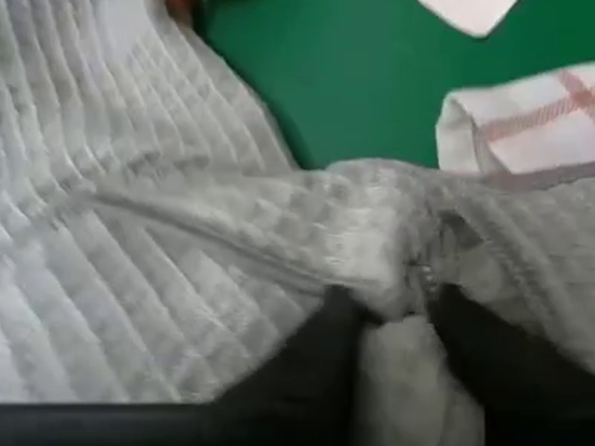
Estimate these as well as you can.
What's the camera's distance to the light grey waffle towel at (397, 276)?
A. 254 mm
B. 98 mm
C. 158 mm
B
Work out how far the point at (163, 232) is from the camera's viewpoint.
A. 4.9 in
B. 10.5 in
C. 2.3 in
A
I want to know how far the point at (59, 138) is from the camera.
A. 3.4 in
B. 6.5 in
B
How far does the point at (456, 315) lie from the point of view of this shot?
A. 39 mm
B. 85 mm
B
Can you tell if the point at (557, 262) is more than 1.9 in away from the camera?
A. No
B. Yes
B
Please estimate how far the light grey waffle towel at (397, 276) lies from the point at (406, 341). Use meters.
0.015 m
